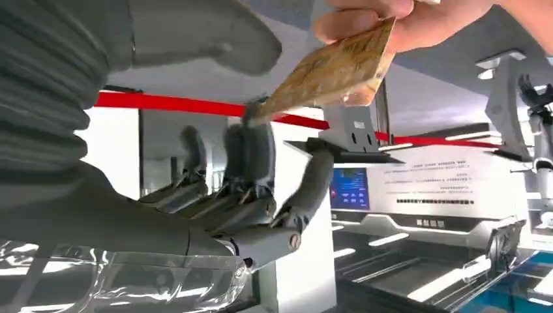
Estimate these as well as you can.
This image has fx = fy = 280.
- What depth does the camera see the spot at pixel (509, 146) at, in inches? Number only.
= 101.2
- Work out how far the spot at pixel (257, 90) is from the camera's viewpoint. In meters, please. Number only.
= 3.342
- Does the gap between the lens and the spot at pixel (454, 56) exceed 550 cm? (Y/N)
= N
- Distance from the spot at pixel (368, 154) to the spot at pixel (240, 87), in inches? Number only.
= 89.8
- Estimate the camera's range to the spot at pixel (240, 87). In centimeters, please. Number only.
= 318.5
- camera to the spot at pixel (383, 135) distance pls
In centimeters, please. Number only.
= 168.1
